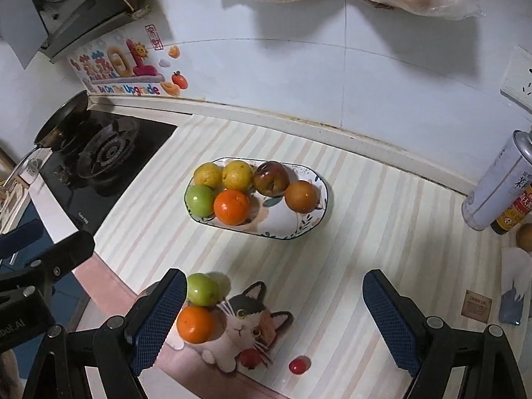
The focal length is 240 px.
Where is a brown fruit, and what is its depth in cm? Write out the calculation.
Pixel: (300, 196)
Endpoints: (296, 181), (304, 213)
Size in pixels = √((304 − 296)² + (213 − 181)²) = 33 px
True size ≈ 5.5 cm
Distance = focal length × true size ÷ size in pixels = 240 × 5.5 ÷ 33 = 40.0 cm
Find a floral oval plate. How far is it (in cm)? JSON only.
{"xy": [272, 219], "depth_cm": 43.6}
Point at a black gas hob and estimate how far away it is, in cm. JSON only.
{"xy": [95, 164], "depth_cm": 58.4}
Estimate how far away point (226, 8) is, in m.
0.331
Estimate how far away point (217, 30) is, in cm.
38.7
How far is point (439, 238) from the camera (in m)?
0.377
